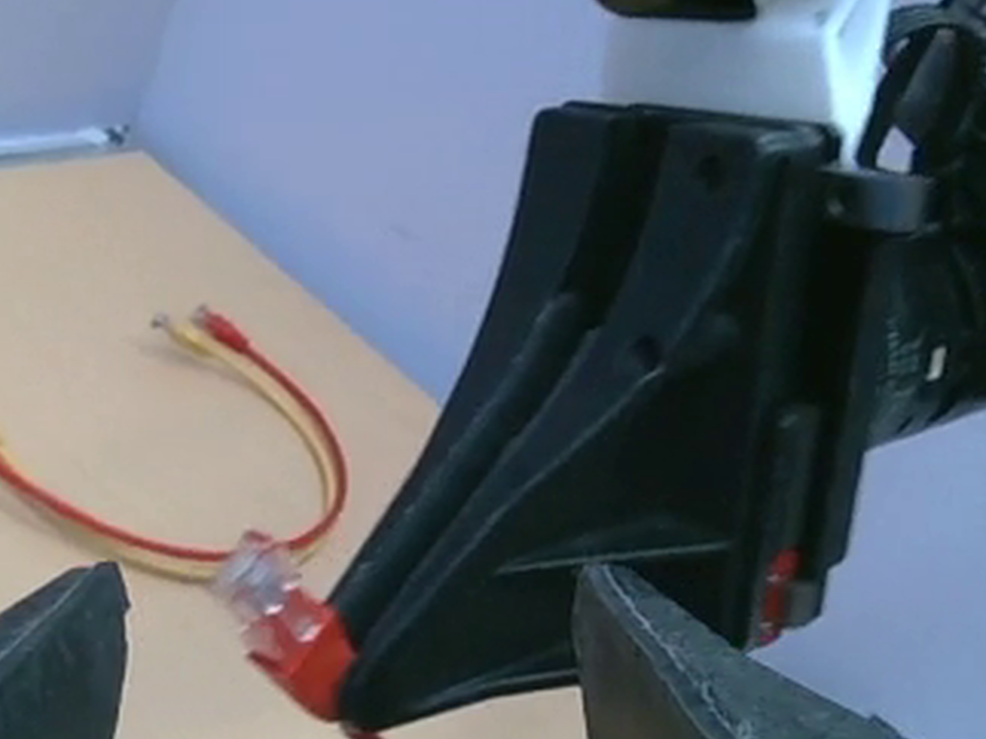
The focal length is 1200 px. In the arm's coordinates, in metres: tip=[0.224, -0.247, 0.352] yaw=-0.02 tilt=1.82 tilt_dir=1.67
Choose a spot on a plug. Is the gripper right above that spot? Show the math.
Plug: pixel (270, 615)
Where the gripper would land: below the picture
Offset right in the picture ≈ 0.000 m
Offset up in the picture ≈ 0.027 m
Picture right, in the arm's axes = (cos(yaw), sin(yaw)) = (cos(-0.02), sin(-0.02)) = (1.000, -0.020)
Picture up, in the arm's axes = (-sin(yaw), cos(yaw)) = (0.020, 1.000)
Move = offset right × picture right + offset up × picture up = 0.000 × (1.000, -0.020) + 0.027 × (0.020, 1.000) = (0.001, 0.027) m
New position = tip + move = (0.224, -0.247) + (0.001, 0.027) = (0.225, -0.220) m
Distance to move = √(0.001² + 0.027²) = 0.027 m
Lined up (within 0.02 m)? 0.027 ≥ 0.02, so no
